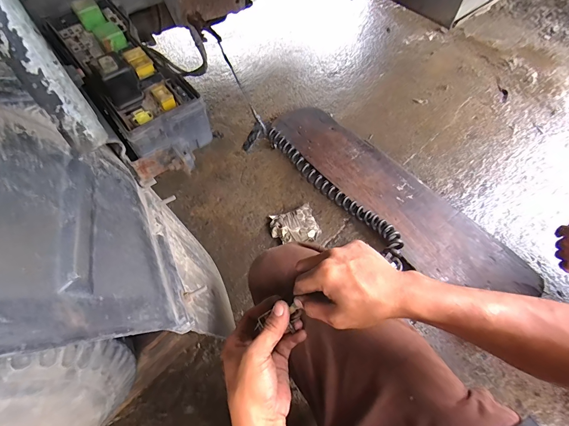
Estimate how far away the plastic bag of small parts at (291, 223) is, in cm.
89.0
